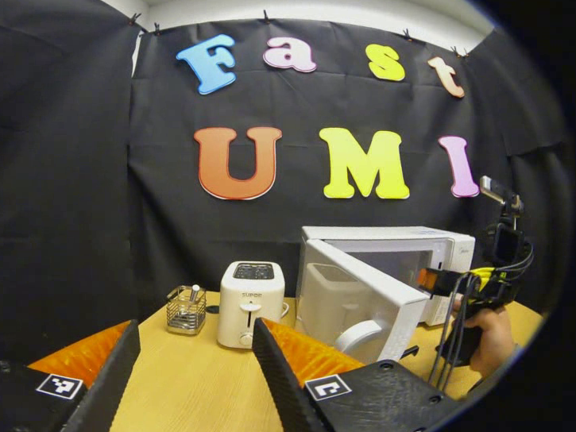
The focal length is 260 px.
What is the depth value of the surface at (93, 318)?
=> around 55.3 centimetres
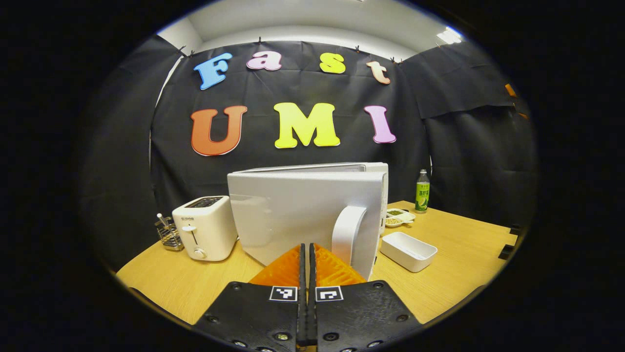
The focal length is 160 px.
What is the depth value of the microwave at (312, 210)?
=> around 16.3 centimetres
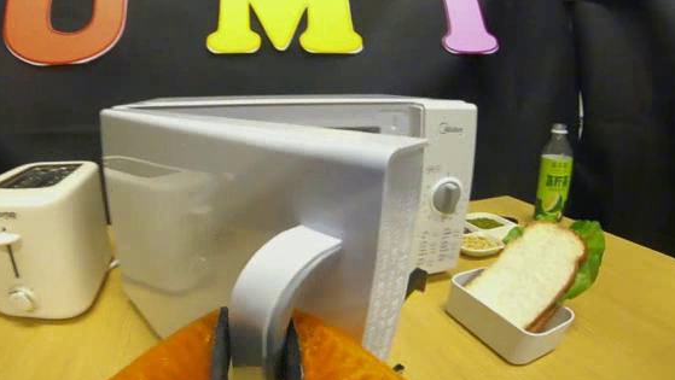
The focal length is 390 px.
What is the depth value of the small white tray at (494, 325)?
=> around 33.0 centimetres
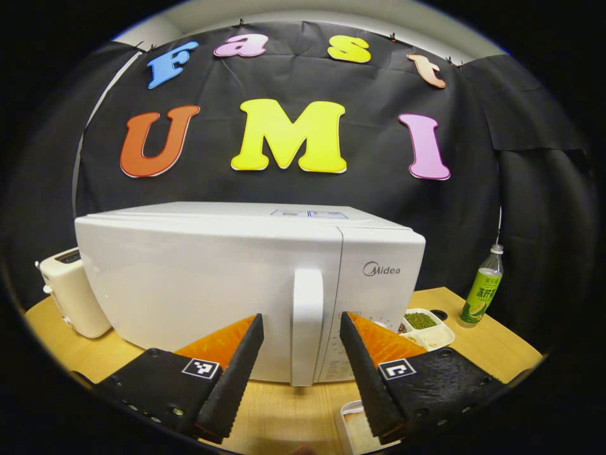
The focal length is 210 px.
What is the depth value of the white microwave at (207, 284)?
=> around 13.8 centimetres
